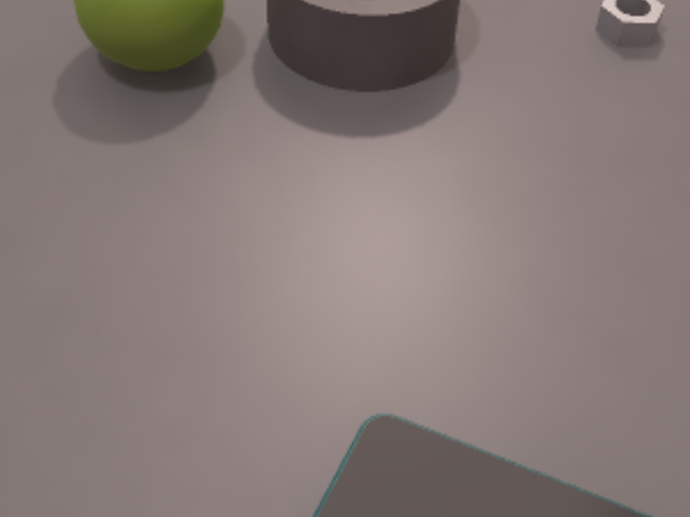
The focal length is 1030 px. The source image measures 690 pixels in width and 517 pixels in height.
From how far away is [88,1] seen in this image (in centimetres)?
50.1

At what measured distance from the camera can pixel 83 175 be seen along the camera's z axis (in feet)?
1.606

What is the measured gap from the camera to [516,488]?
1.231ft

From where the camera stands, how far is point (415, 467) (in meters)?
0.380

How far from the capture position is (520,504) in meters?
0.371

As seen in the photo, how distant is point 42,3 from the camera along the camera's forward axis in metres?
0.579

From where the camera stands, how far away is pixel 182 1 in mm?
498
